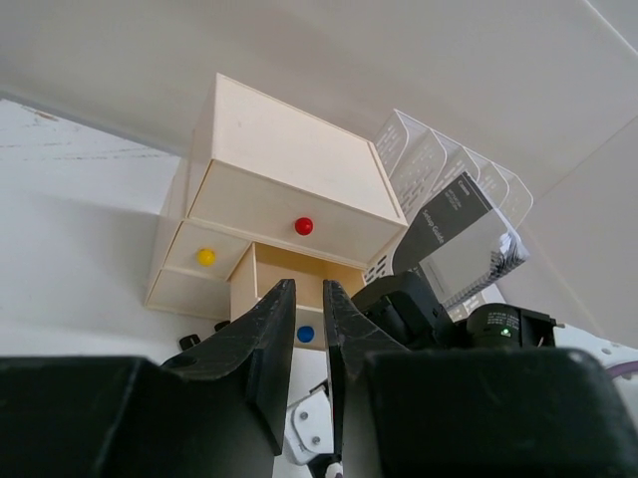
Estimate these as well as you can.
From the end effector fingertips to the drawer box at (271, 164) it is 0.249 meters.
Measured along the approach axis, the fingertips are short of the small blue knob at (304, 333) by 0.110 meters.
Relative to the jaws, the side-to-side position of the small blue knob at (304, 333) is 0.012 meters left.
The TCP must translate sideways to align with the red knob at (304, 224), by 0.011 meters left.
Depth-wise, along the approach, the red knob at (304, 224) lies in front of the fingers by 0.189 meters.
